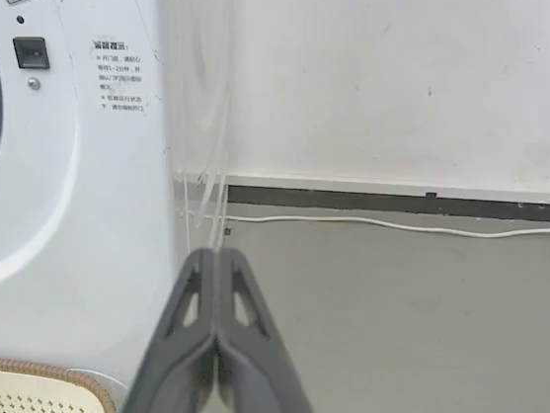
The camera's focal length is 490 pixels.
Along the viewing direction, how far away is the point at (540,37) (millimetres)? 860 mm
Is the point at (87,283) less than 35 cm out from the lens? no
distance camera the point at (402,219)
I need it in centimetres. 99.3 cm
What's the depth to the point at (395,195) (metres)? 0.964 m
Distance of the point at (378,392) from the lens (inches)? 27.4 in
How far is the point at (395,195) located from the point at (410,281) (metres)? 0.169 m
